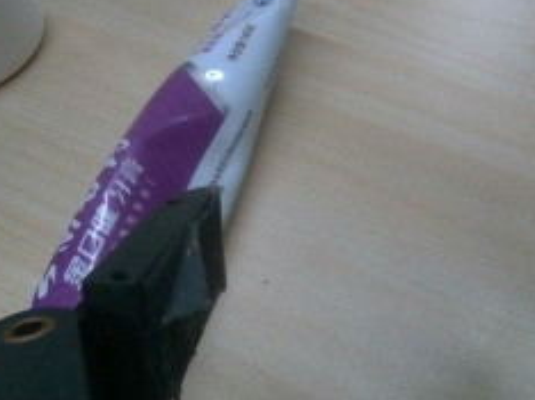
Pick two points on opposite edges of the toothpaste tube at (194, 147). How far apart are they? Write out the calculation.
Actual size ≈ 3.4 cm
Opposite edges: (141, 112), (240, 178)
Size in the image = √((240 - 141)² + (178 - 112)²) = 119 px
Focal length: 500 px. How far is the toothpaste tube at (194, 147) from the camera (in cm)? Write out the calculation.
Depth = focal length · actual size / size in the image = 500 · 3.4 / 119 = 14.3 cm
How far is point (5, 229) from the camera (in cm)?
15.7
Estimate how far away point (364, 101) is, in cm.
18.5
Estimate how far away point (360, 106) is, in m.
0.183
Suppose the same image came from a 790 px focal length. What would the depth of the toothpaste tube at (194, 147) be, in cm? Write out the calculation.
Depth = focal length · actual size / size in the image = 790 · 3.4 / 119 = 22.6 cm
